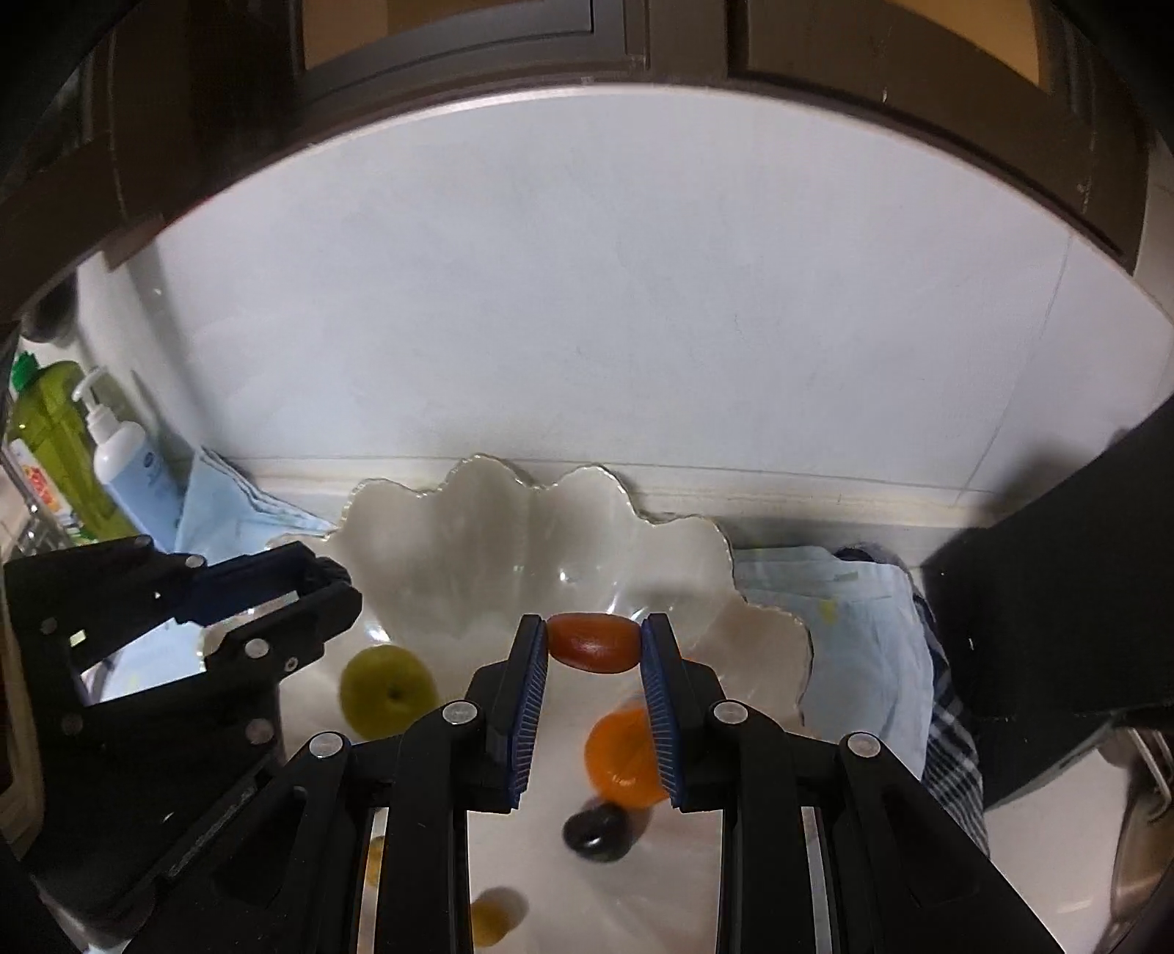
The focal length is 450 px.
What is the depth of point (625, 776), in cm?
15.6
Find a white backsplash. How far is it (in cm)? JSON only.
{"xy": [588, 292], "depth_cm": 17.4}
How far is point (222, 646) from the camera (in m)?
0.088
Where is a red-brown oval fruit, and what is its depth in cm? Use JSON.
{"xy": [594, 643], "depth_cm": 11.7}
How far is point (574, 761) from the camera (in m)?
0.185
